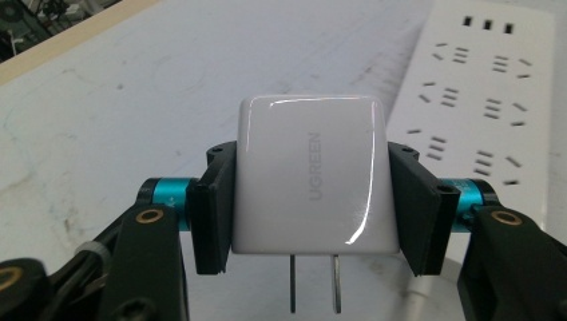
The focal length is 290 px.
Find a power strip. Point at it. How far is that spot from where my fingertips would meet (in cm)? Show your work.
Where the fingertips would meet: at (310, 176), depth ≈ 11.2 cm
Power strip: at (470, 117), depth ≈ 17.5 cm
Ahead = object depth - fingertip depth = 17.5 - 11.2 = 6.3 cm
Right of the fingertips ≈ 10.4 cm
Down from the fingertips ≈ -3.2 cm
Distance = √(ahead² + right² + down²) = √(6.3² + 10.4² + (-3.2)²) = 12.6 cm
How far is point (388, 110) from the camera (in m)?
0.22
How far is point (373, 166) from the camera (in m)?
0.08
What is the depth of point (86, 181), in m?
0.21
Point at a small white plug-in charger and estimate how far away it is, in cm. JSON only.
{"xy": [313, 205], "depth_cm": 8.0}
